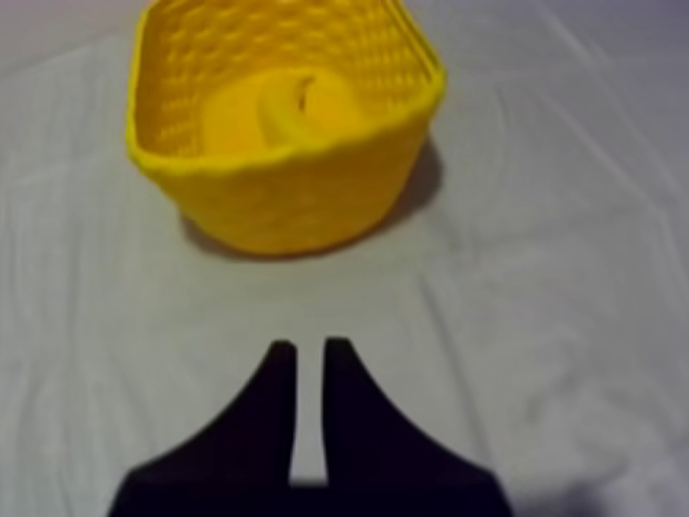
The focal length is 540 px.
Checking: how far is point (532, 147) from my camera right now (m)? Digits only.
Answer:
0.383
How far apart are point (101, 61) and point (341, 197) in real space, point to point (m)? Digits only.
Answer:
0.364
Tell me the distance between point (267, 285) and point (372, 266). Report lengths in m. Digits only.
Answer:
0.066
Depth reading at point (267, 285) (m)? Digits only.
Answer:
0.331
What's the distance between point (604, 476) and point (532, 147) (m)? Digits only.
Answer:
0.242
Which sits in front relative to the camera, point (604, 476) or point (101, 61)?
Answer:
point (604, 476)
